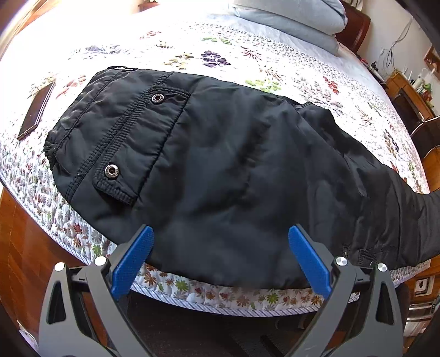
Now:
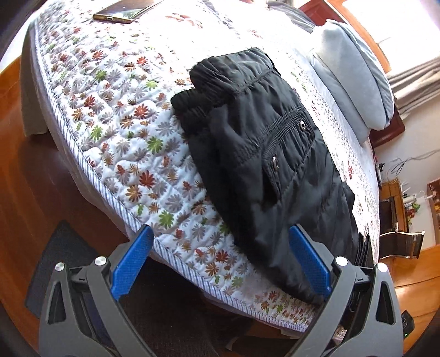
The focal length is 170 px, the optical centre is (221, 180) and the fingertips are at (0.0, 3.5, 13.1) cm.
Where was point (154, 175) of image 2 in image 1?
[79, 224]
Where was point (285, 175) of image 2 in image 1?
[135, 170]
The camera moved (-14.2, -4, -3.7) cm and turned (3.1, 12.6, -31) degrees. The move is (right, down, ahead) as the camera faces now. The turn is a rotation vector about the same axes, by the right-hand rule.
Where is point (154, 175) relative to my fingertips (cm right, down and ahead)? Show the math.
Same point in image 1: (79, 224)
Lens distortion: too large to triangulate
Estimated depth ~ 14.1 cm
Right of the camera ~ -5.9 cm
Down from the camera ~ -0.5 cm
Offset = (right, down, depth) - fingertips = (-5.9, -0.5, 14.1) - (0.0, 3.5, 13.1) = (-5.9, -4.0, 1.0) cm
Between the fingers? no
